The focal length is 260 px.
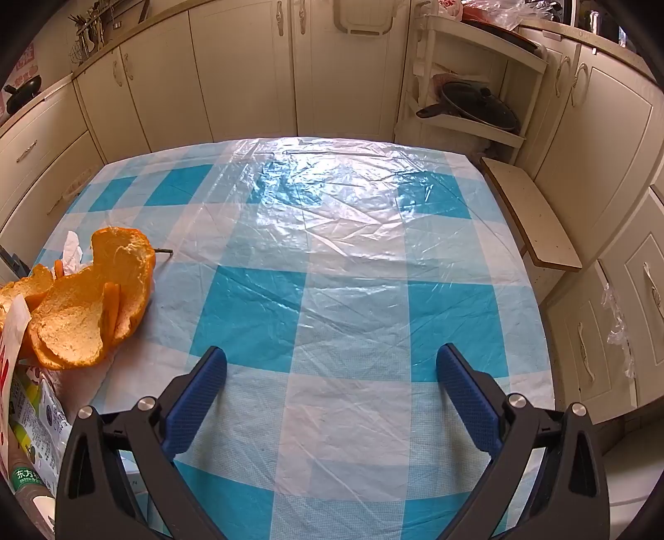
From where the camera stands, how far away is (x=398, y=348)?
11.5cm

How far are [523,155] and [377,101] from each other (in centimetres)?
51.6

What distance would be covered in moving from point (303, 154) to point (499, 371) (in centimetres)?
22.1

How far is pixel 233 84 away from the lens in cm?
66.8

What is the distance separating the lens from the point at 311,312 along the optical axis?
0.415 feet

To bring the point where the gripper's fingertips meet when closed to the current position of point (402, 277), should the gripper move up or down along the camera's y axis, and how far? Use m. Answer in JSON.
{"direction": "up", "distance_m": 0.037}

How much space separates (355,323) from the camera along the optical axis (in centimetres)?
12.3

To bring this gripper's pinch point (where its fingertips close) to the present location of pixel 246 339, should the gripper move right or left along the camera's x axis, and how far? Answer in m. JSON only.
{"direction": "left", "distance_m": 0.043}

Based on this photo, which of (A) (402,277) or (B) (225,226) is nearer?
(A) (402,277)

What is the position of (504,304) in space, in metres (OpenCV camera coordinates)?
(0.102, 0.015, 0.125)

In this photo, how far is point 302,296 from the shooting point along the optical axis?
0.132 meters

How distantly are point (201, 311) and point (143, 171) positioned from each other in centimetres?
22.0

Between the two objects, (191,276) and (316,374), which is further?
(191,276)

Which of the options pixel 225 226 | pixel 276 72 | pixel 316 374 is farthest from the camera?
pixel 276 72

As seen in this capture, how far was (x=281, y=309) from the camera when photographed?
0.127m

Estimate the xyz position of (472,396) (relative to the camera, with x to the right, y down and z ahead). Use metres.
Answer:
(0.050, 0.042, 0.074)

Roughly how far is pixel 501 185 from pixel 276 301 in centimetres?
60.8

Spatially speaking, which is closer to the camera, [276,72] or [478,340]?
[478,340]

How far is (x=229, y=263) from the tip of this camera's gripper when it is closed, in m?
0.078

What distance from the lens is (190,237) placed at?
0.156 metres

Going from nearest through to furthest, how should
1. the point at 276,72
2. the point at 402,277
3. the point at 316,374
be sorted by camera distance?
the point at 316,374, the point at 402,277, the point at 276,72

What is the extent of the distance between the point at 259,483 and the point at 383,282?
0.118m

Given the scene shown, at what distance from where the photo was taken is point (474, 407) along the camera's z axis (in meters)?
0.072

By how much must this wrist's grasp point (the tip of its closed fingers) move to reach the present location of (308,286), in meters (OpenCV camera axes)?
(-0.014, -0.032, 0.006)

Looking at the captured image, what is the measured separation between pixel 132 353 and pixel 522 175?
0.850 metres

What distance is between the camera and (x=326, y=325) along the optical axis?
0.402 ft

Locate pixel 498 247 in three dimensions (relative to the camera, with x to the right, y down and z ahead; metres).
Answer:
(0.116, -0.022, 0.150)
